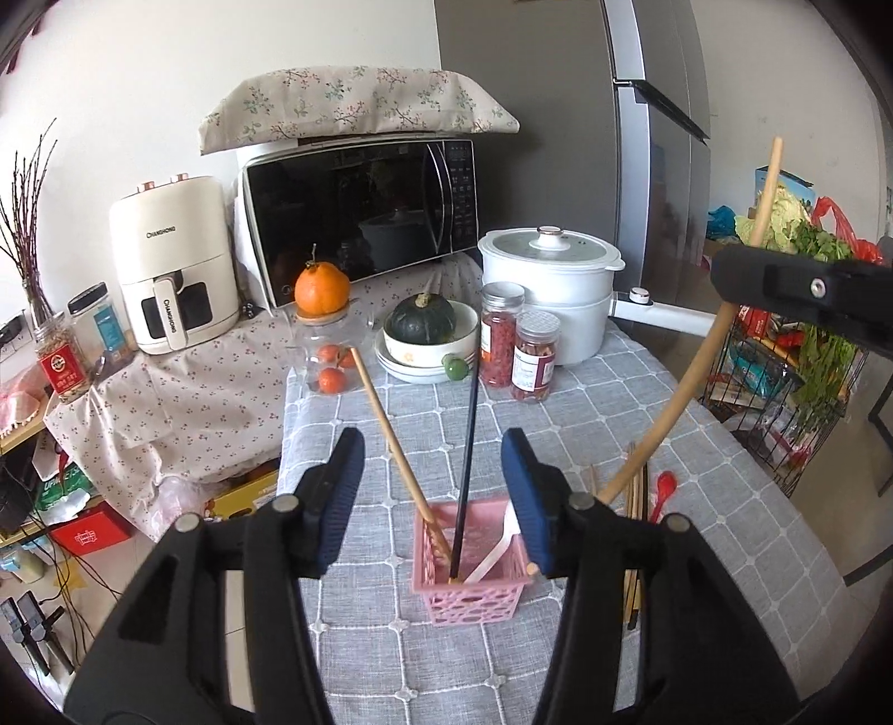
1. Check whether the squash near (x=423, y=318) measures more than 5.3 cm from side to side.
Yes
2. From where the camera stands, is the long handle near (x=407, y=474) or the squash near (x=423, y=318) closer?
long handle
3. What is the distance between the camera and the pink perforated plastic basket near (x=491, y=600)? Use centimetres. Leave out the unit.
19
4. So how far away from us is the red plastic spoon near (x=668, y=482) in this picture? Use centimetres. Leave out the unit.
31
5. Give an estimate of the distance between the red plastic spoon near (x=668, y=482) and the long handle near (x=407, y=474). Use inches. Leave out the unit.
12
